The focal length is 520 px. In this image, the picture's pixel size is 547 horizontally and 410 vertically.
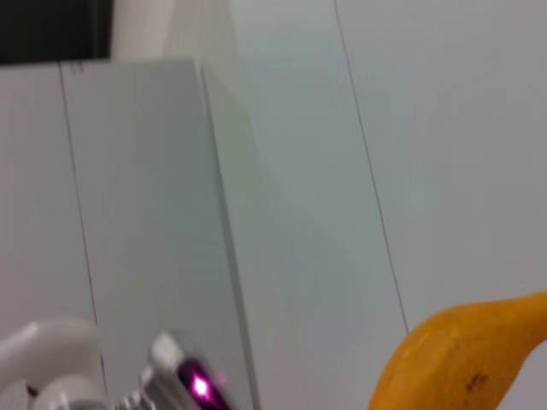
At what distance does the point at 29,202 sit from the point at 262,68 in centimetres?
79.7

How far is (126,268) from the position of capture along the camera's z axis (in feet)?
4.510

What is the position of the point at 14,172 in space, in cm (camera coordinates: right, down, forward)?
(-68.1, -8.9, 134.2)

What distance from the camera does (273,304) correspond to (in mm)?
1096

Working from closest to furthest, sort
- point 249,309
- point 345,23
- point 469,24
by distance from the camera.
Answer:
1. point 469,24
2. point 345,23
3. point 249,309

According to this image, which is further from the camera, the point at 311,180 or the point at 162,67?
the point at 162,67

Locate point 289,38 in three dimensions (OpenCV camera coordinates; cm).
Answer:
(1.5, -24.9, 76.6)

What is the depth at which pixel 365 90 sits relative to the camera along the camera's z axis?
609 millimetres

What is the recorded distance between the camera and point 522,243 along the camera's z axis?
1.438ft

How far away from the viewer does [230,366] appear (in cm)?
139.7

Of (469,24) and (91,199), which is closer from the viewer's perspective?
(469,24)

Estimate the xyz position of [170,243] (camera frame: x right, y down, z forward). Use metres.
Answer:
(-0.294, 0.099, 1.400)

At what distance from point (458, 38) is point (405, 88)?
87 mm

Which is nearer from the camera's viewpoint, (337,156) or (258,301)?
(337,156)

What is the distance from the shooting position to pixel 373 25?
56.7 cm

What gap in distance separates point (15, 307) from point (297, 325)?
0.776m

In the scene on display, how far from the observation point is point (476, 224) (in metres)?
0.483

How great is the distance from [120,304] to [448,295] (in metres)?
1.026

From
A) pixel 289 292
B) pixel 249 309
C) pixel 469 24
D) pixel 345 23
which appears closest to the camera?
pixel 469 24

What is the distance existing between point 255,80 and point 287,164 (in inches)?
7.06

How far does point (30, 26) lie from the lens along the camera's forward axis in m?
2.712

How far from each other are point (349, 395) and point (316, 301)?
0.154 meters

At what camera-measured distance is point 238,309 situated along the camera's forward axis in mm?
1410
